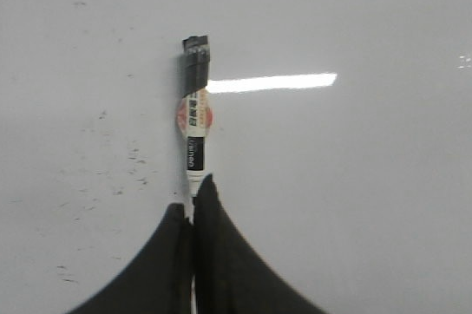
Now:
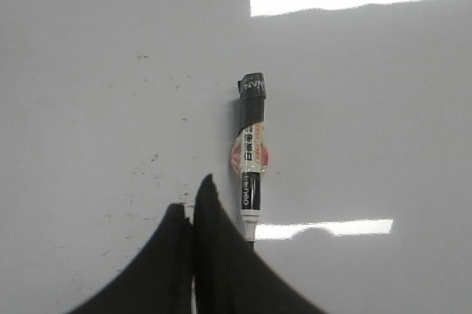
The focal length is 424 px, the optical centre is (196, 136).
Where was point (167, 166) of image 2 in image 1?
[115, 124]
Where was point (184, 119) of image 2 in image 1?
[129, 75]
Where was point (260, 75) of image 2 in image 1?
[205, 37]
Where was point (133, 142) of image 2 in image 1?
[79, 100]
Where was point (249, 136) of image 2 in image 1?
[194, 102]
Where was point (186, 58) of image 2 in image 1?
[129, 7]
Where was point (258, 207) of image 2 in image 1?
[202, 168]
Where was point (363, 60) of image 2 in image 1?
[309, 12]
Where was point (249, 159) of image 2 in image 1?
[194, 124]
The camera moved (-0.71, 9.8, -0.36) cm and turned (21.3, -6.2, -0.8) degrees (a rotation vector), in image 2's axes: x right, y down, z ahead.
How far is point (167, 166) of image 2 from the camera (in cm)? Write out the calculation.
Same point in image 1: (115, 124)
Lens distortion: small
Corrected for the turn = (115, 124) rotated by (-21.3, 6.2, 0.8) degrees = (158, 286)
Disparity in y = 286 - 166 = 120 px
Pixels from centre = 286 - 136 = 150 px
Depth = (focal length * move down - pixels from centre * move ahead) / disparity = (424 * 9.8 - 150 * (-0.36)) / 120 = (4155.2 - (-54)) / 120 = 4209.2 / 120 = 35.1 cm
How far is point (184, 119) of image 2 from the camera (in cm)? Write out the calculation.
Same point in image 1: (129, 75)
Lens distortion: small
Corrected for the turn = (129, 75) rotated by (-21.3, 6.2, 0.8) degrees = (175, 234)
Disparity in y = 234 - 119 = 115 px
Pixels from centre = 234 - 136 = 98 px
Depth = (focal length * move down - pixels from centre * move ahead) / disparity = (424 * 9.8 - 98 * (-0.36)) / 115 = (4155.2 - (-35.28)) / 115 = 4190.48 / 115 = 36.4 cm
